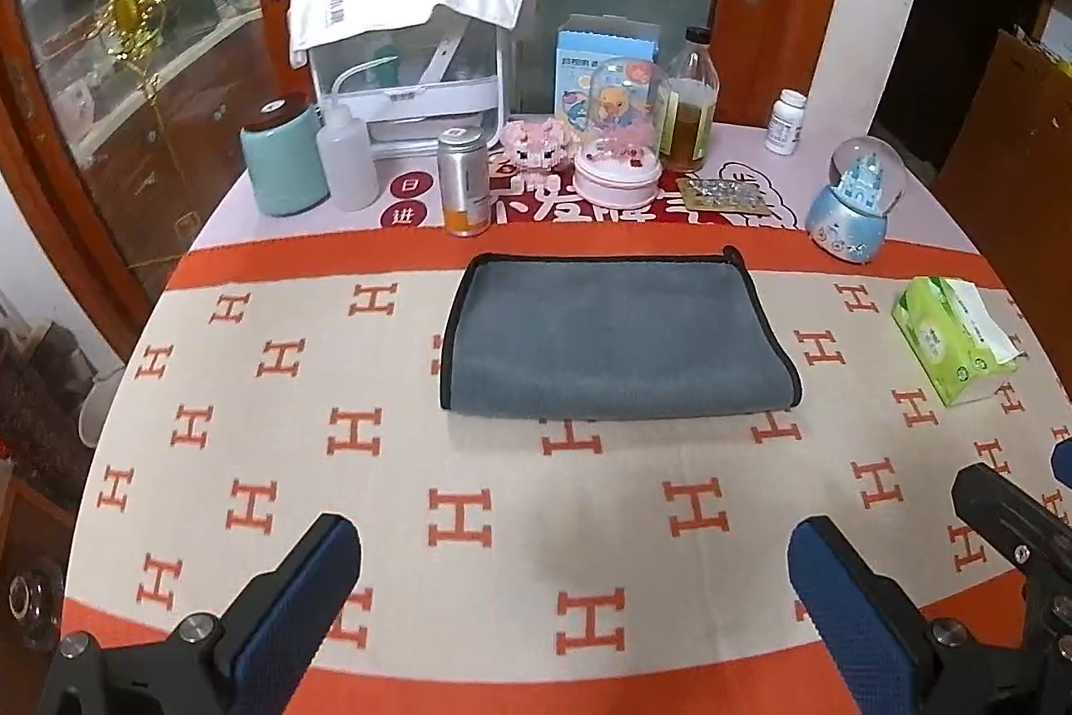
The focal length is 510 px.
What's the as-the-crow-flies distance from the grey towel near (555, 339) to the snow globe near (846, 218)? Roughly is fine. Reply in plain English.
The actual distance between the grey towel near (555, 339) and the snow globe near (846, 218) is close to 37 centimeters.
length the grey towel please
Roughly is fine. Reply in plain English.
The length of the grey towel is about 29 centimeters.
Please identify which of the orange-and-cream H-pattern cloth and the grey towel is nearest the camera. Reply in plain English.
Of the orange-and-cream H-pattern cloth and the grey towel, the camera is closer to the orange-and-cream H-pattern cloth.
